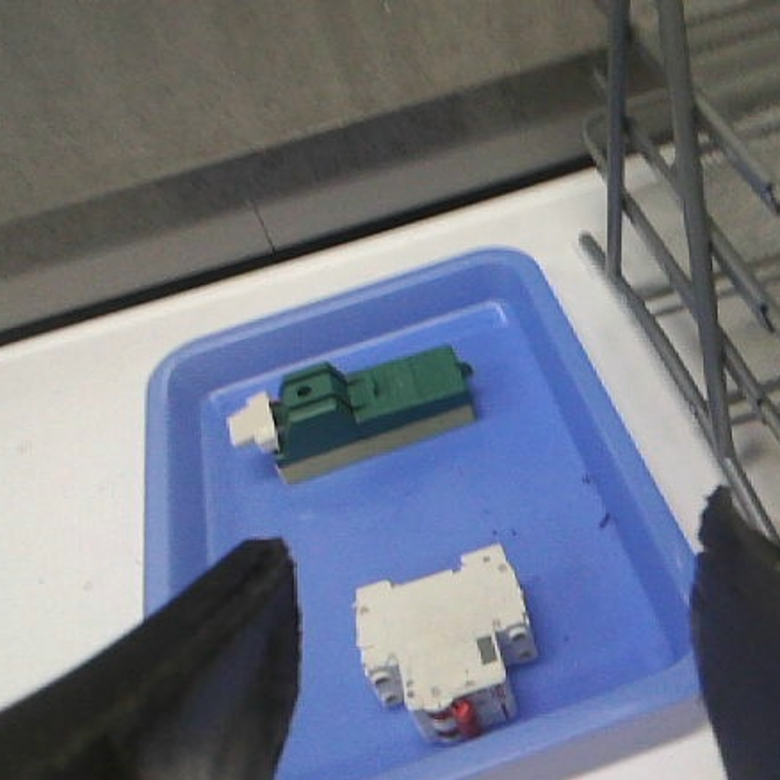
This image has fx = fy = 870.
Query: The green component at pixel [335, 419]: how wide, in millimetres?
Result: roughly 50 millimetres
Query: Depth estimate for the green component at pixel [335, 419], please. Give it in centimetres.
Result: roughly 48.8 centimetres
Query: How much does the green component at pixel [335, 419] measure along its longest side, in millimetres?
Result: roughly 115 millimetres
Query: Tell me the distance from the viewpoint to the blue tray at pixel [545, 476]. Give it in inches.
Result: roughly 19.0 inches
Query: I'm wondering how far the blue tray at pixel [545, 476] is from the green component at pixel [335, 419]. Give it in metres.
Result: roughly 0.122 metres
